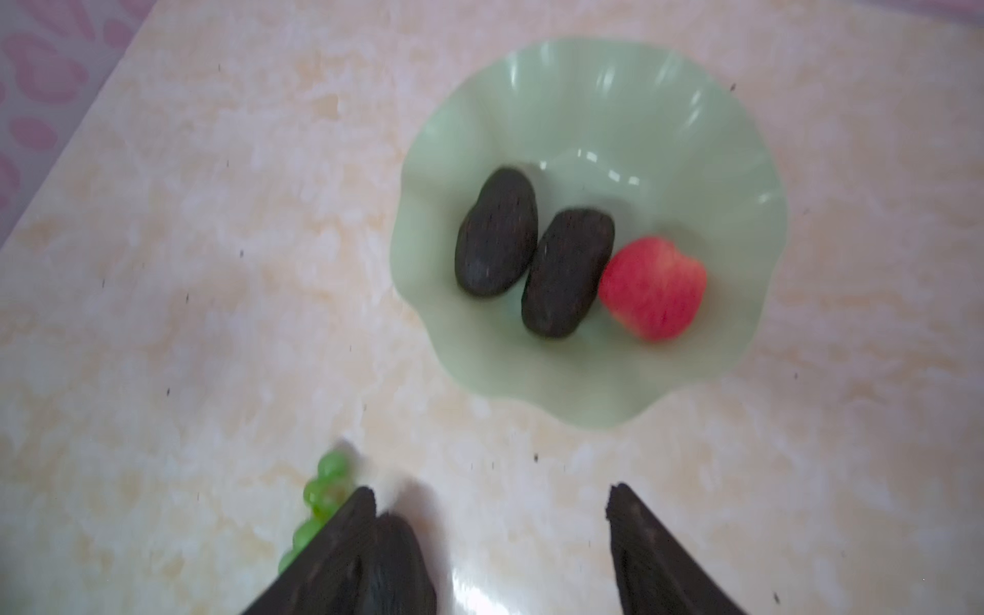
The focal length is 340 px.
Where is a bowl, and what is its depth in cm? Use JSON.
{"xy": [613, 96], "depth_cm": 23.1}
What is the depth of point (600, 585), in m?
0.219
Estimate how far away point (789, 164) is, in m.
0.251
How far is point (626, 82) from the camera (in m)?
0.225
